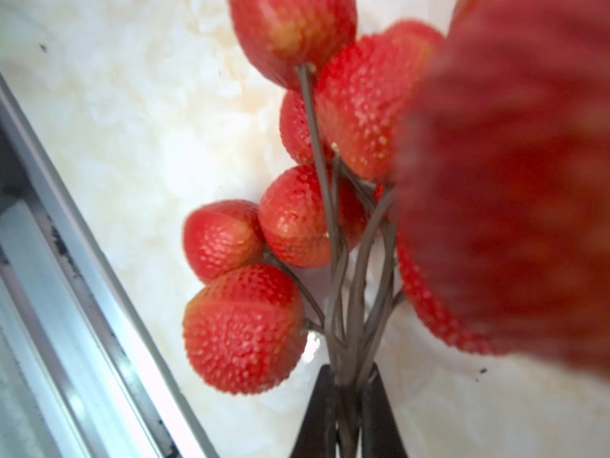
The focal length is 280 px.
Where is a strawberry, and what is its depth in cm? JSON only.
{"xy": [295, 14], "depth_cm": 7.7}
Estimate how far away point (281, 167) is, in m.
0.133
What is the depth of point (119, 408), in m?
0.130
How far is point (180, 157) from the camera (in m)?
0.140
